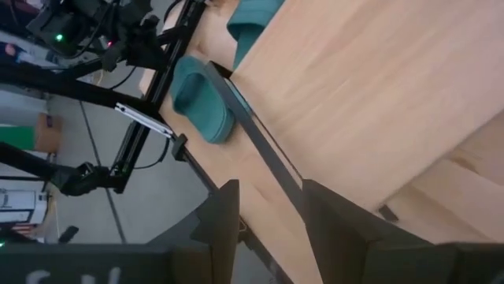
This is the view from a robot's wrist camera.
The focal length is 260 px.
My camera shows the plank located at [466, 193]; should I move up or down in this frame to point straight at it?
down
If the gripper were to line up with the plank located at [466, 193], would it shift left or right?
right
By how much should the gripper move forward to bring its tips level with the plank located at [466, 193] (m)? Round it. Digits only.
0.12
